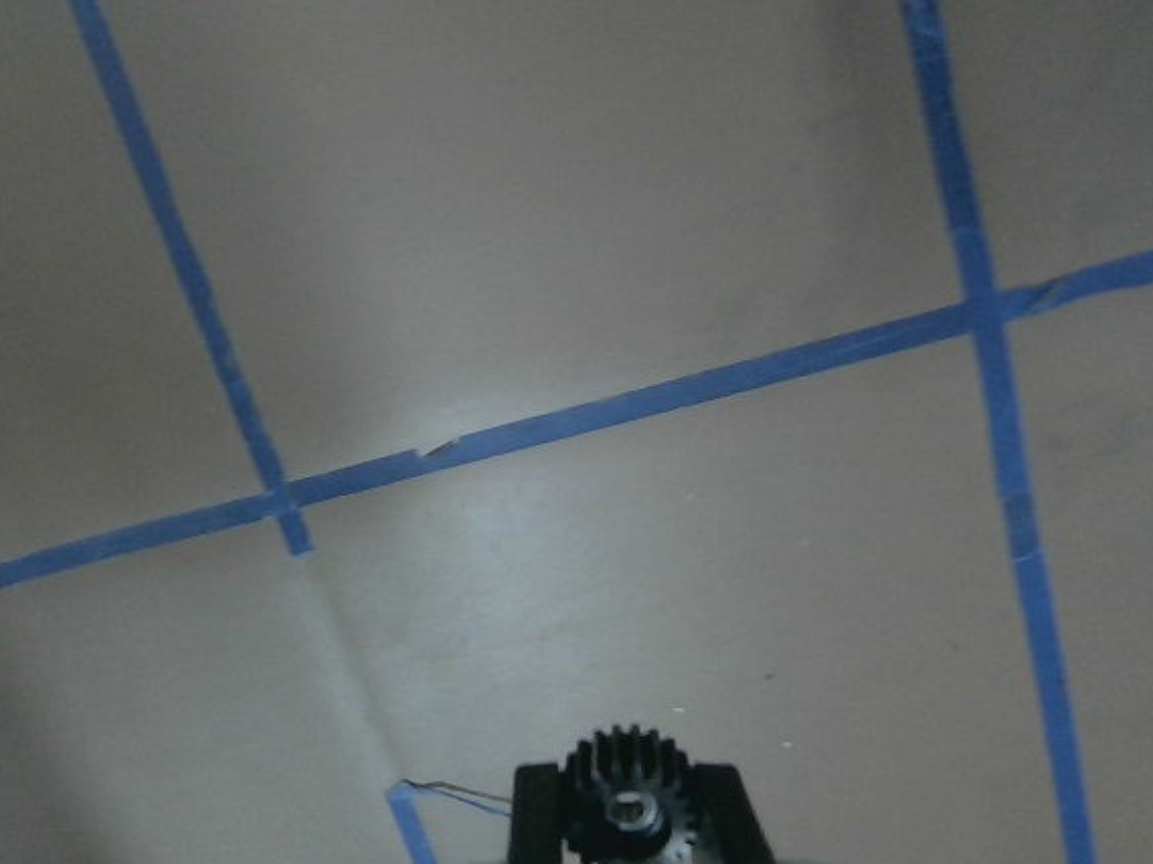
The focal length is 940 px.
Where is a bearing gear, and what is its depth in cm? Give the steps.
Position in the image: (630, 824)
Edges: (568, 804), (691, 798)
Span in the image = sqrt((691 - 568)**2 + (804 - 798)**2) = 123 px
True span ~ 1.9 cm
Depth = focal length * true span / span in the image = 940 * 1.9 / 123 = 14.5 cm
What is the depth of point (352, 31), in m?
0.290
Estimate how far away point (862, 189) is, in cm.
28.7
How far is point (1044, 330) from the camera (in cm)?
29.3
